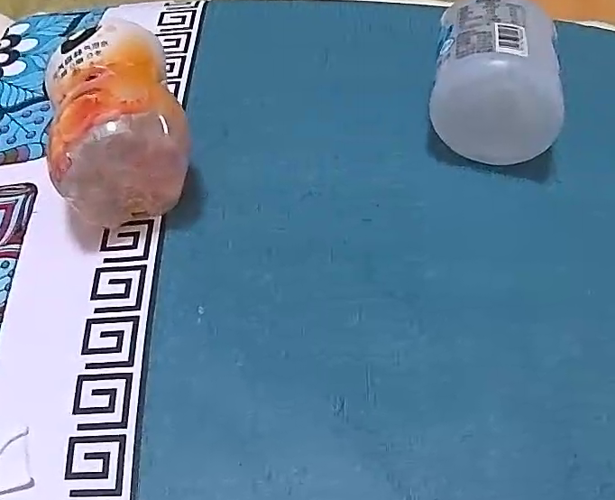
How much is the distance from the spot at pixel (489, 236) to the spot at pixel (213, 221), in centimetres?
~11.6 centimetres

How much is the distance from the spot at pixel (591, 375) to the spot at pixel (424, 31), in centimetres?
~23.2 centimetres

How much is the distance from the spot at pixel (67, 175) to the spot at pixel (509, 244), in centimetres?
~18.1 centimetres

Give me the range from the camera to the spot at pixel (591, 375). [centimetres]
~23.9 centimetres

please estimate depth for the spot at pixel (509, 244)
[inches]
~11.0 inches

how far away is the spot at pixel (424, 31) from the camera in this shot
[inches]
~15.0 inches

